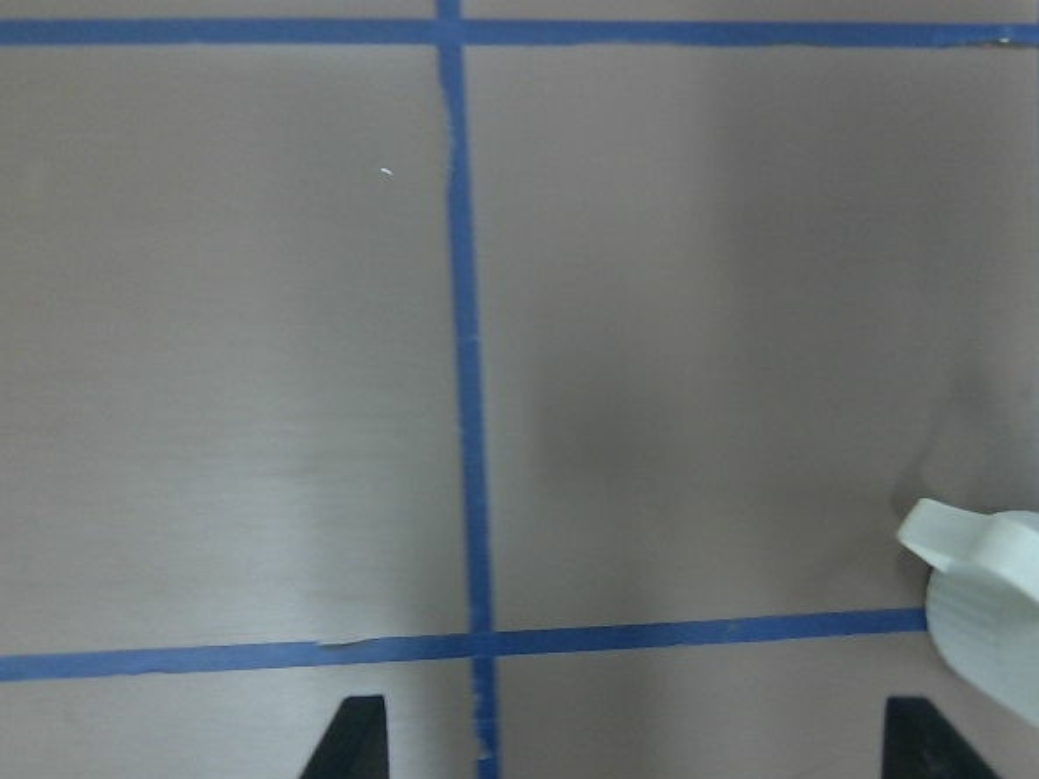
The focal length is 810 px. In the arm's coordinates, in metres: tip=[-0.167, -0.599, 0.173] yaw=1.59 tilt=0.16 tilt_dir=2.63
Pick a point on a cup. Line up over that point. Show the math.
Cup: pixel (1024, 604)
Where the gripper would land: (568, 576)
Error right in the image ~ 0.148 m
Error up in the image ~ -0.004 m
Image right, in the arm's axes = (cos(yaw), sin(yaw)) = (cos(1.59), sin(1.59)) = (-0.019, 1.000)
Image up, in the arm's axes = (-sin(yaw), cos(yaw)) = (-1.000, -0.019)
Move = error right * image right + error up * image up = 0.148 * (-0.019, 1.000) + (-0.004) * (-1.000, -0.019) = (0.001, 0.148) m
Goal = tip + move = (-0.167, -0.599) + (0.001, 0.148) = (-0.166, -0.451) m
Length of the move = sqrt(0.001**2 + 0.148**2) = 0.148 m
Lined up already (within 0.02 m)? 0.148 >= 0.02, so no
